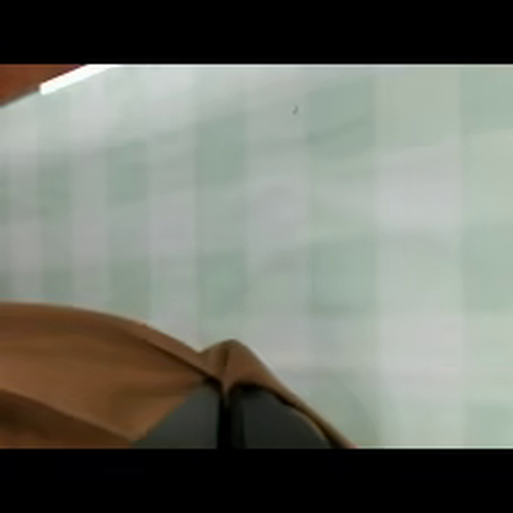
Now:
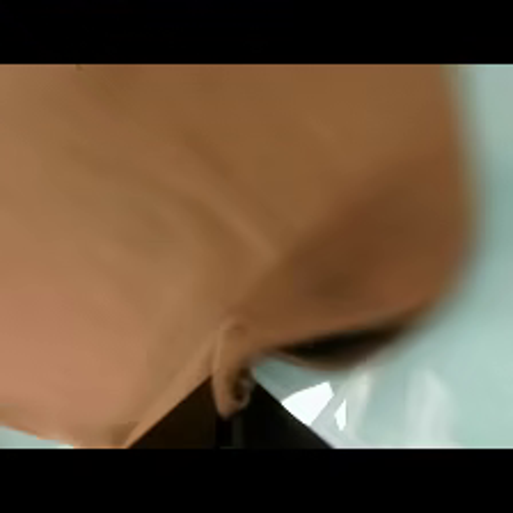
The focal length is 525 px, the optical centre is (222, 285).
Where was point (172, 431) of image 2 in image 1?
on the gripper
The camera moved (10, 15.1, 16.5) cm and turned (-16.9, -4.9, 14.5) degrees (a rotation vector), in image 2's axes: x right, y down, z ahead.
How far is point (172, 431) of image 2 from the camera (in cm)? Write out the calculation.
In image 1: it moves with the camera, so can't triangulate
Estimated depth ≈ 13.7 cm
